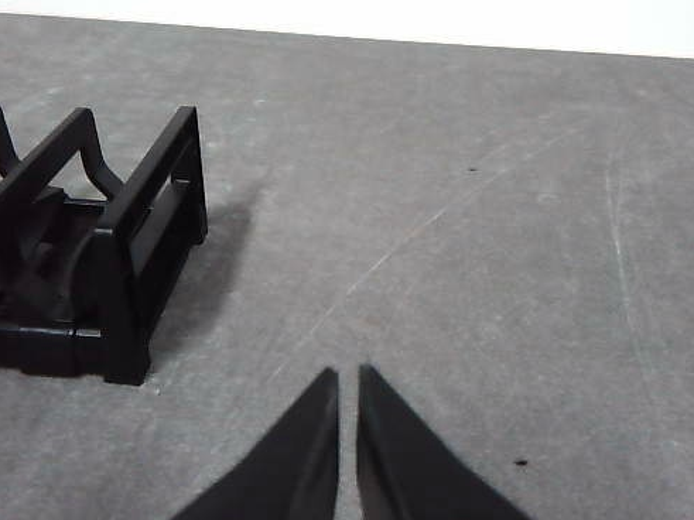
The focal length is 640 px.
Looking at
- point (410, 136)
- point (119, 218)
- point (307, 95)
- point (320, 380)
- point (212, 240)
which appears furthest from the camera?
point (307, 95)

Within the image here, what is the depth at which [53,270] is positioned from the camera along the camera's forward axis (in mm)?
316

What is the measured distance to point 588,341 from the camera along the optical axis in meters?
0.312

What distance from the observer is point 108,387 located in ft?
0.900

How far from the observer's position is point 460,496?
0.077 meters

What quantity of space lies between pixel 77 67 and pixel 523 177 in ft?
1.330

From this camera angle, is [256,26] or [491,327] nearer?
[491,327]

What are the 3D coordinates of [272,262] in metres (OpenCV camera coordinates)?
(-0.041, 0.001, 0.351)

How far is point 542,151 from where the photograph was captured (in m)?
0.479

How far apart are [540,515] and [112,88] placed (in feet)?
1.535

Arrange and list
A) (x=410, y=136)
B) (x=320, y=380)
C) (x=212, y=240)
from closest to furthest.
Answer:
(x=320, y=380)
(x=212, y=240)
(x=410, y=136)

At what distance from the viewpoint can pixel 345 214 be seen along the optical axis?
395 millimetres

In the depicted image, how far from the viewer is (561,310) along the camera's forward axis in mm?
330

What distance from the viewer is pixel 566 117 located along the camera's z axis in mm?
535

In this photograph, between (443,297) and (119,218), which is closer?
(119,218)

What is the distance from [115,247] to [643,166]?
386 millimetres

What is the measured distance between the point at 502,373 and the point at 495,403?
1.9 centimetres

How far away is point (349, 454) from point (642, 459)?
4.58 inches

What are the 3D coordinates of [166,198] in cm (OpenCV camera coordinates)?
(-8.9, -3.0, 31.2)

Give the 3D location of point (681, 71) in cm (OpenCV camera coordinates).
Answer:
(34.2, -19.3, 64.8)

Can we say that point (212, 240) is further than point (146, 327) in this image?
Yes

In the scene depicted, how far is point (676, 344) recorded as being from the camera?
0.314 metres

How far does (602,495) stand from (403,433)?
18.4 cm
